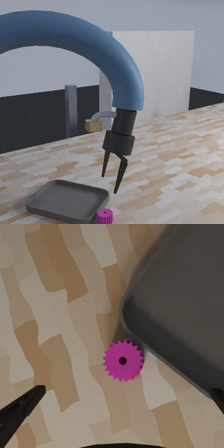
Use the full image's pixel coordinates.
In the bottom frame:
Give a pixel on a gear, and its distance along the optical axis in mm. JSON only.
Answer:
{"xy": [118, 363], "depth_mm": 190}

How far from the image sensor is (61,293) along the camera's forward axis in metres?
0.227

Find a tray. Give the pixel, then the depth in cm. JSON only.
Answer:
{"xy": [208, 306], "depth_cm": 19.3}

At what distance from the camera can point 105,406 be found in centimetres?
21.5

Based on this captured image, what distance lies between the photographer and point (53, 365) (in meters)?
0.227

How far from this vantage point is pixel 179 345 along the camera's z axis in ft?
0.649

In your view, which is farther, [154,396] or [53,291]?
[53,291]

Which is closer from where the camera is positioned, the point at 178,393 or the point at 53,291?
the point at 178,393

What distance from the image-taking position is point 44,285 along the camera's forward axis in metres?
0.231

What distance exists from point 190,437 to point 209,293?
14.0 cm

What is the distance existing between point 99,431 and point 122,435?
0.95 inches

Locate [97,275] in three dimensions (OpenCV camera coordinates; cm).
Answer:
(-1.6, -6.4, 21.9)

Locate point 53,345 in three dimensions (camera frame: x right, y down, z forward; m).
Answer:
(-0.064, 0.010, 0.228)

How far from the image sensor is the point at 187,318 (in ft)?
0.646

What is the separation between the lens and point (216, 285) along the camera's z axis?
192 mm

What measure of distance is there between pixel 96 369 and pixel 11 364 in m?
0.098

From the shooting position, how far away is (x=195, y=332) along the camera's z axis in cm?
19.5

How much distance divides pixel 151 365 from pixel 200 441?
0.086m
